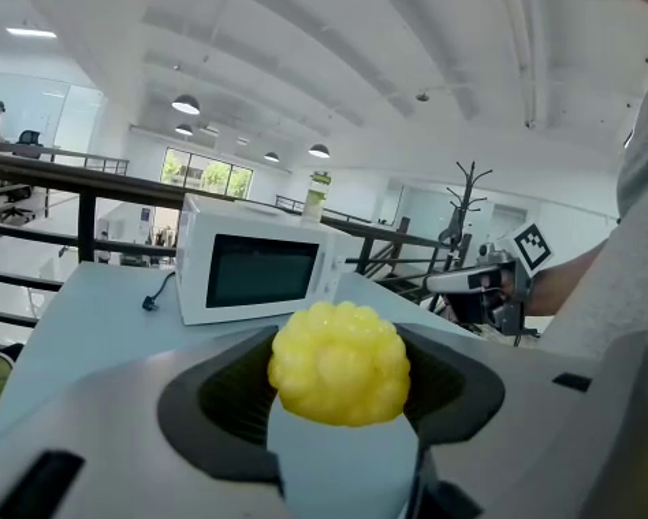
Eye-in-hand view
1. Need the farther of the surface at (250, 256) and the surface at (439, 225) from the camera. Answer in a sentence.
In this photo, of the surface at (250, 256) and the surface at (439, 225), the more distant one is the surface at (439, 225).
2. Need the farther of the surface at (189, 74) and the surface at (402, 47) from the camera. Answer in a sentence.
In this photo, of the surface at (189, 74) and the surface at (402, 47), the more distant one is the surface at (189, 74).
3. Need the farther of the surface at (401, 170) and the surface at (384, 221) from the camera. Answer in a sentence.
In this photo, of the surface at (401, 170) and the surface at (384, 221), the more distant one is the surface at (384, 221).
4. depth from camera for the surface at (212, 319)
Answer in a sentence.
From the look of it, the surface at (212, 319) is 0.44 m from the camera.
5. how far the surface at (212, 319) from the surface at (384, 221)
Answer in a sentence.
The distance separating the surface at (212, 319) and the surface at (384, 221) is roughly 6.01 m.
